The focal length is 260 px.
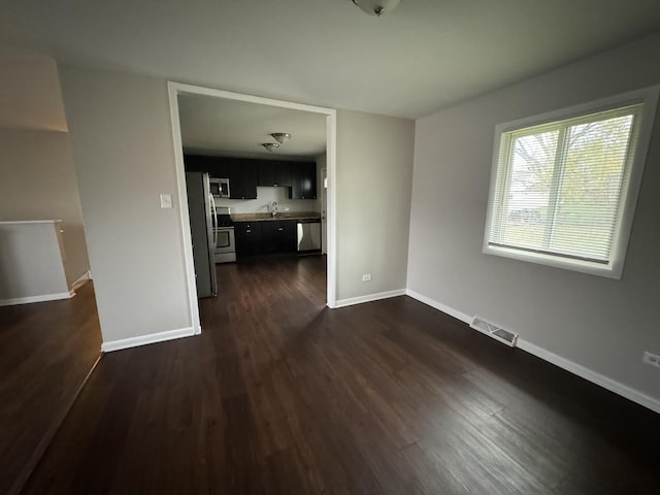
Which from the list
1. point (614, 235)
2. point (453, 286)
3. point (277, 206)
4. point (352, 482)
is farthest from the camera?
point (277, 206)

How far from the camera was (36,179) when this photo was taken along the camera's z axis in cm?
390

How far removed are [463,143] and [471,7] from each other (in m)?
1.60

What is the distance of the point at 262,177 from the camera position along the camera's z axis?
6184mm

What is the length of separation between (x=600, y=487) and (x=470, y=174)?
2.48 metres

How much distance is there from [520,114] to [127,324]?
160 inches

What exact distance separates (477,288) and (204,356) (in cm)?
283

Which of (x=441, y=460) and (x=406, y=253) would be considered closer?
(x=441, y=460)

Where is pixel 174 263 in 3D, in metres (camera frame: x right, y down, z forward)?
(-1.51, 0.16, 2.54)

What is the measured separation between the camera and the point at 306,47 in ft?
5.89

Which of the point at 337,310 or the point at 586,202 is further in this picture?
the point at 337,310

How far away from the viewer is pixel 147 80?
2225 millimetres

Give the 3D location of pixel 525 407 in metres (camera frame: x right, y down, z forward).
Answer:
(1.33, 1.09, 1.77)

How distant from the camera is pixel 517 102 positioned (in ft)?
7.68

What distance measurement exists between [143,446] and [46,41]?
260 centimetres

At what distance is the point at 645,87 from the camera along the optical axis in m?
1.67

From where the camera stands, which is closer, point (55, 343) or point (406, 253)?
point (55, 343)

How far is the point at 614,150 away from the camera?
1857 mm

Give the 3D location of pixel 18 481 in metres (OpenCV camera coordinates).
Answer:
(-1.53, 1.15, 1.28)

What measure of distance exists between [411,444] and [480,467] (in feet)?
1.12

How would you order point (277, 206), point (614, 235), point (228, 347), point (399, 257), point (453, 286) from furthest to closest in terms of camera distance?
point (277, 206) > point (399, 257) > point (453, 286) > point (228, 347) > point (614, 235)

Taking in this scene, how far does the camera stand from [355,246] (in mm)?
3400

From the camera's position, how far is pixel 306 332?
2777 mm
